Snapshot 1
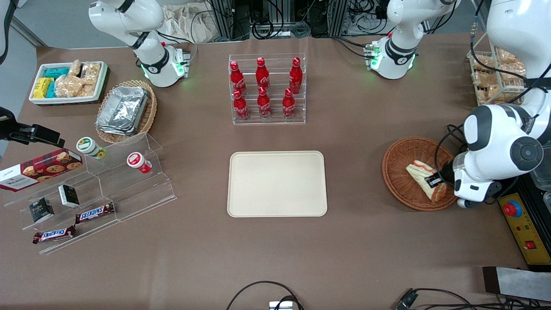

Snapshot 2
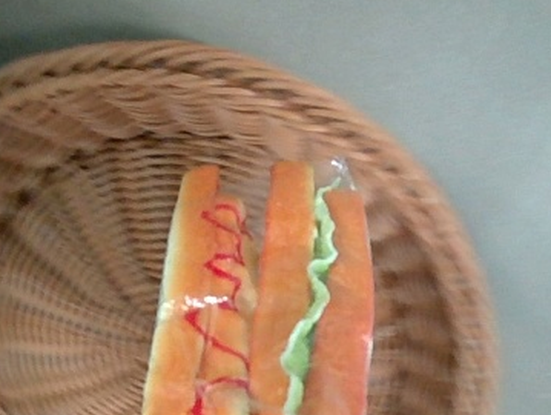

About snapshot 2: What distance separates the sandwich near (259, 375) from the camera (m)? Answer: 0.119 m
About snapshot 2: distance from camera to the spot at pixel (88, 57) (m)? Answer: 0.241 m
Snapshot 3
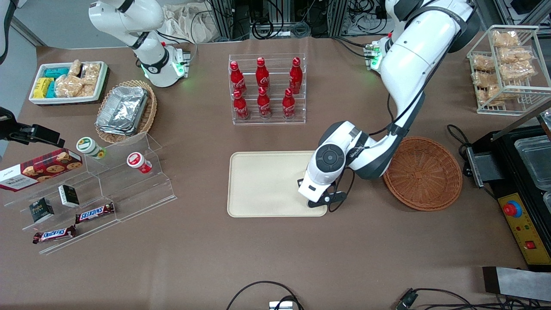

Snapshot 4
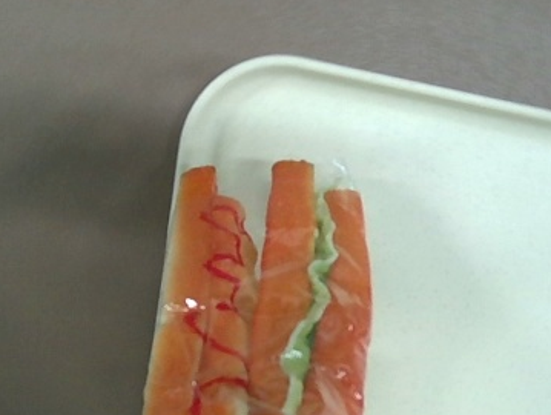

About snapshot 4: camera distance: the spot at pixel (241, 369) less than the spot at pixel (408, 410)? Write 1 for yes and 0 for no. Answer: 1
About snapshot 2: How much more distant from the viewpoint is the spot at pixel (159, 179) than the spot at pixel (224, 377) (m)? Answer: 0.170 m
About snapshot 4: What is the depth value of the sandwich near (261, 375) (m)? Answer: 0.119 m
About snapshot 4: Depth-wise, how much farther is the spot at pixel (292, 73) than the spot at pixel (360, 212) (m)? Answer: 0.053 m
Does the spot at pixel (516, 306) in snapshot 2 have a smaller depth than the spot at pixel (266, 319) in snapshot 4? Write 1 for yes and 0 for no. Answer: 0
